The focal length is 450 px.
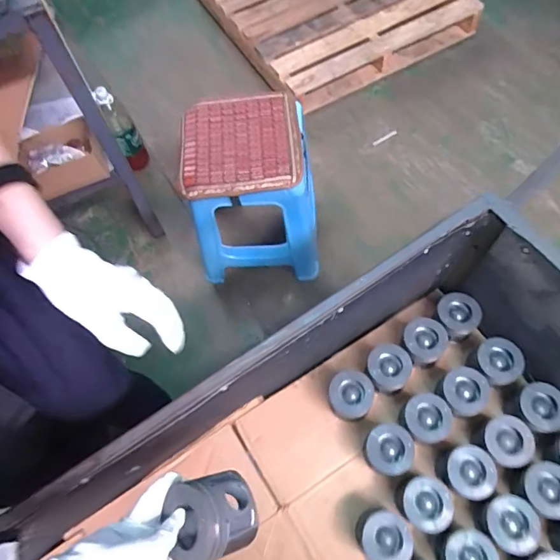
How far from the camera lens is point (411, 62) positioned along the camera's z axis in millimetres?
1740

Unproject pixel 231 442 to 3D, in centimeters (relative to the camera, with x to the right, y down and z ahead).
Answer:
(-9.5, 32.1, 89.3)

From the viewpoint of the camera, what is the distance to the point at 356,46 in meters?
1.633

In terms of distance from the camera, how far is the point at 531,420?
2.732 feet

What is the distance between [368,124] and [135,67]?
94.5cm

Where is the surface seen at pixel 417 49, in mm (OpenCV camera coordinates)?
(529, -887, 1743)

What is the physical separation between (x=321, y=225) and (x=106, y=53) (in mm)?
1123

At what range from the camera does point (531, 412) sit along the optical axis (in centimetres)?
83.6

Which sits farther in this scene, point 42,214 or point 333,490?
point 333,490

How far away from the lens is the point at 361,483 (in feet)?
2.807

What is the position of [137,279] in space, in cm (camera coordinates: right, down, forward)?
(-14.6, 0.0, 46.3)

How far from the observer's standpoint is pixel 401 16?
169.7 cm

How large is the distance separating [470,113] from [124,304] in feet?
5.218

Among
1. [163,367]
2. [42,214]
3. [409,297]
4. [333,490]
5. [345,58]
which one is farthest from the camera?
[345,58]

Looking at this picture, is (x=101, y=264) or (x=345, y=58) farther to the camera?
(x=345, y=58)

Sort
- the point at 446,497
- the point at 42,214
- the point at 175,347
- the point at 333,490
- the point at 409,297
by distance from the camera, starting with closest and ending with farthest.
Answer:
the point at 42,214, the point at 175,347, the point at 446,497, the point at 333,490, the point at 409,297

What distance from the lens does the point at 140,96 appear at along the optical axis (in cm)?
177.0

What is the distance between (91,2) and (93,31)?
0.115 metres

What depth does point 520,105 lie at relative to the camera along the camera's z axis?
1.631 m

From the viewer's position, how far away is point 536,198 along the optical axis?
1432mm

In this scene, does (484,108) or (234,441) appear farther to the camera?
(484,108)

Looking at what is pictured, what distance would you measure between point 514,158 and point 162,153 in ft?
4.083

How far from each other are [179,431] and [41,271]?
0.557 meters
